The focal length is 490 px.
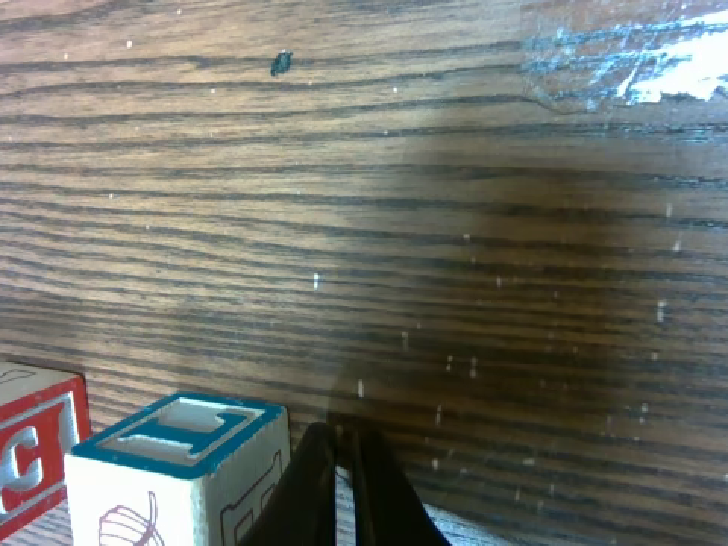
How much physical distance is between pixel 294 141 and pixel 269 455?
0.201ft

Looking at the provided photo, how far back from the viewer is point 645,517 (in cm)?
8.2

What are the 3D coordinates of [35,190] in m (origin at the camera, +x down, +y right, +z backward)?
(-0.021, -0.082, -0.121)

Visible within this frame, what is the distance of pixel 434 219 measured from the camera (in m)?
0.087

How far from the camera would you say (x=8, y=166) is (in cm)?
12.3

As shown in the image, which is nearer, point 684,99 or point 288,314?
point 684,99

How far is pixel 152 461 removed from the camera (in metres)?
0.083

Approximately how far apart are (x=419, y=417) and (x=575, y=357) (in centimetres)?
3.0

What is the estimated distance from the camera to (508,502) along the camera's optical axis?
3.54 inches

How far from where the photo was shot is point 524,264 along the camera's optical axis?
0.271 feet

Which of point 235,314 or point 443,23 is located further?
point 235,314

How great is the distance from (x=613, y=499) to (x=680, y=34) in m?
0.074

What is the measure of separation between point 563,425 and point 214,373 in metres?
0.072

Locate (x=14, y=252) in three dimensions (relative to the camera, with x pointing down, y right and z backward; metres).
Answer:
(-0.005, -0.091, -0.127)

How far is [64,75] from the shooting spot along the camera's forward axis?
0.112 m

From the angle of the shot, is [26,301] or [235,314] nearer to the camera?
[235,314]

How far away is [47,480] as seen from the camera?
115 mm

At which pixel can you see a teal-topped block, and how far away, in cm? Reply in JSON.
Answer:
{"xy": [181, 464], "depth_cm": 8.2}
